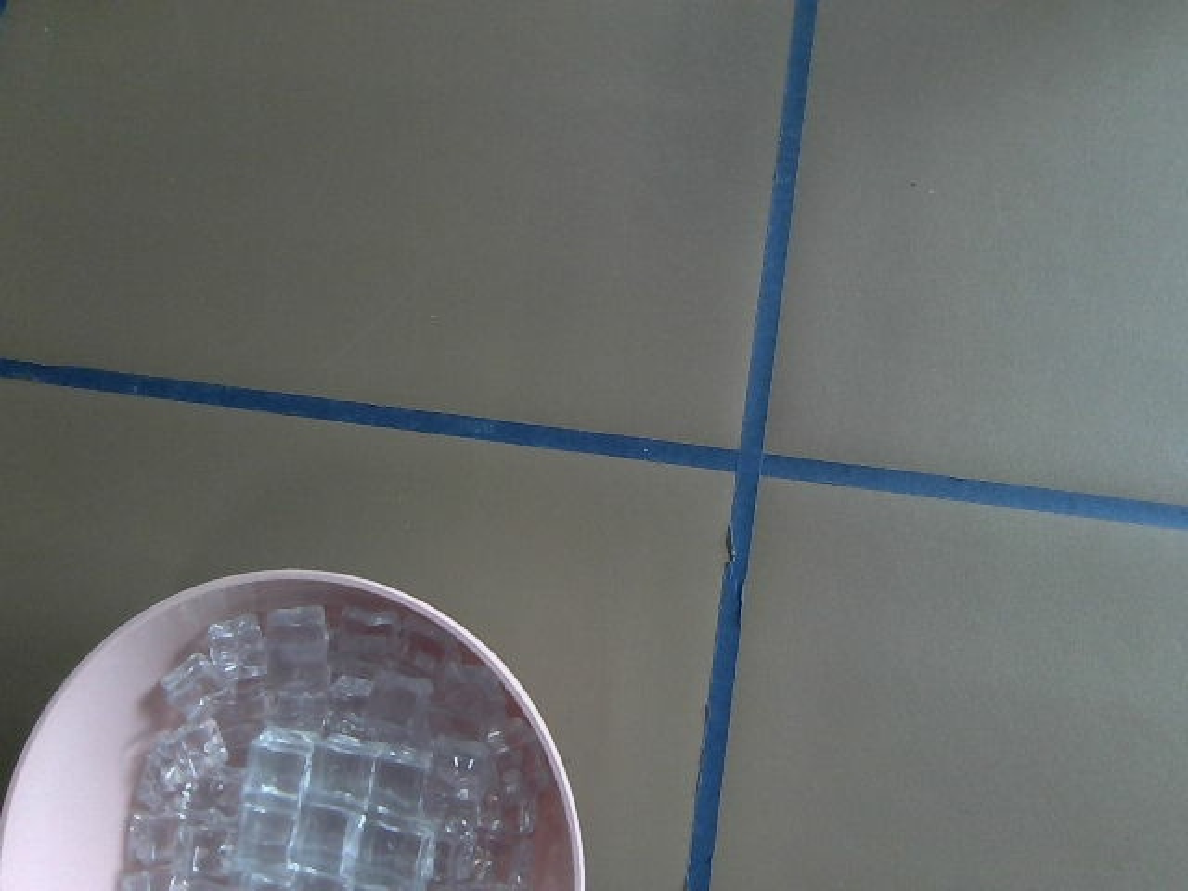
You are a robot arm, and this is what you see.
What gripper opening do I need for the ice located at (236,639)?

21 mm

How far does the camera sit from the ice located at (236,639)?

335 mm

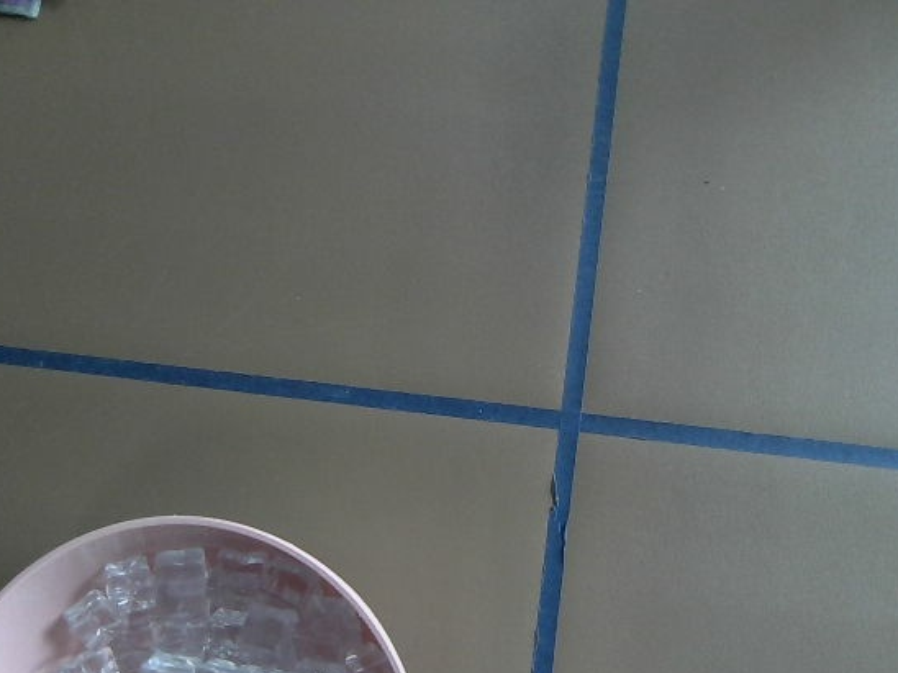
How far does the camera sit from the ice located at (90,618)?

345 mm

